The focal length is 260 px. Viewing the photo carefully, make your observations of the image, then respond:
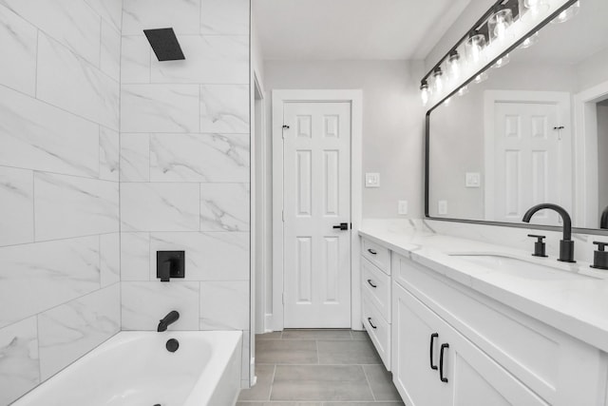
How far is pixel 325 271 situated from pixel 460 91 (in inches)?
65.9

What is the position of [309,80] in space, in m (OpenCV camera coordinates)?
(0.05, -1.07, 2.25)

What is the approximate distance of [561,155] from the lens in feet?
3.44

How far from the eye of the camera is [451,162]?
1871 mm

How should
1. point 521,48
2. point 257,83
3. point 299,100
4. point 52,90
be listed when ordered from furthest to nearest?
point 299,100 → point 257,83 → point 521,48 → point 52,90

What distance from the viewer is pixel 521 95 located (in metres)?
1.25

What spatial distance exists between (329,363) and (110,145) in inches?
73.7

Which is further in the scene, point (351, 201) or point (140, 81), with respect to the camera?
point (351, 201)

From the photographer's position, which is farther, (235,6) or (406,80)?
(406,80)

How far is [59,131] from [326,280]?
1.95m

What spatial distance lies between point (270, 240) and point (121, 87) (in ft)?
4.76

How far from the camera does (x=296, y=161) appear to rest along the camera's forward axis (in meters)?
2.22

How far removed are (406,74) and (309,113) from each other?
92cm

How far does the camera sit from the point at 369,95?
2252mm

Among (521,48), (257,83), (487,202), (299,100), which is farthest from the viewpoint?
(299,100)

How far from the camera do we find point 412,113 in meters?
2.25

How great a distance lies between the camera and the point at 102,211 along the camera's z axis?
132 centimetres

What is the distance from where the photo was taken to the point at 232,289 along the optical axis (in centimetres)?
147

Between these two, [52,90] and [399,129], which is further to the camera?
[399,129]

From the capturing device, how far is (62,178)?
108 centimetres

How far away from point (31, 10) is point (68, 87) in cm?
26

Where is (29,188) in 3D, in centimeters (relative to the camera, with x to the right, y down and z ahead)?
(-101, -5, 95)

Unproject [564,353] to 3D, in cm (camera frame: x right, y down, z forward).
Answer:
(52, 30, 52)
